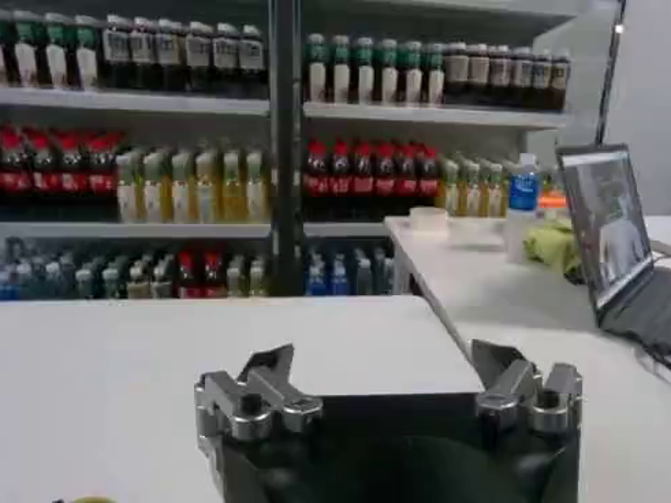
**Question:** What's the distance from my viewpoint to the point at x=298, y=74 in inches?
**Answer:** 48.7in

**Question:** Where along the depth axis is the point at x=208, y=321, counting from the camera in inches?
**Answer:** 23.6in

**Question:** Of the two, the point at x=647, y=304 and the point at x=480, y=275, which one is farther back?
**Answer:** The point at x=480, y=275

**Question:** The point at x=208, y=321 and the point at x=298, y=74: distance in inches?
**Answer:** 33.7in

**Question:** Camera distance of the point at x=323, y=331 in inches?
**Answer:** 22.8in

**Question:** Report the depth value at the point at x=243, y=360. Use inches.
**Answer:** 20.0in

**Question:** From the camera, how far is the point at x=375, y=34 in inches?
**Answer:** 63.1in

